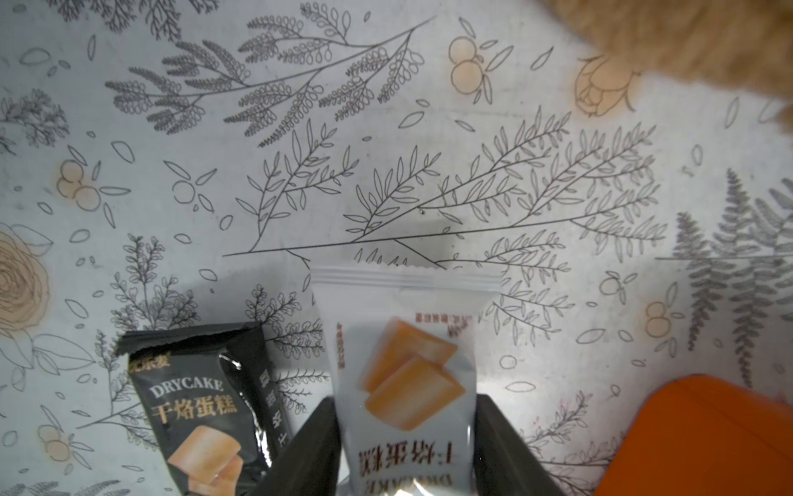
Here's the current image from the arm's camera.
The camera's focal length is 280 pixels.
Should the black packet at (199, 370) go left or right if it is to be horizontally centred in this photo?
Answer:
Right.
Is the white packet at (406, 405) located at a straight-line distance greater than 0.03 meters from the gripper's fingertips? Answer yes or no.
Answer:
No.
